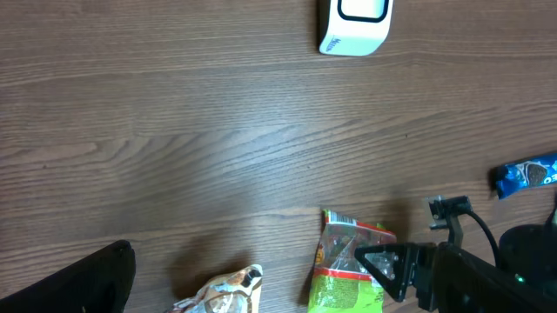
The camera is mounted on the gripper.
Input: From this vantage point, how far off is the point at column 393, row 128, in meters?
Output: 0.455 meters.
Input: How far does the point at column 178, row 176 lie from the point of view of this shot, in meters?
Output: 0.387 meters.
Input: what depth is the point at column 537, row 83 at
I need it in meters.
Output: 0.516 meters.
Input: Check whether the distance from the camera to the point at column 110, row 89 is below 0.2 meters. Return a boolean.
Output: False
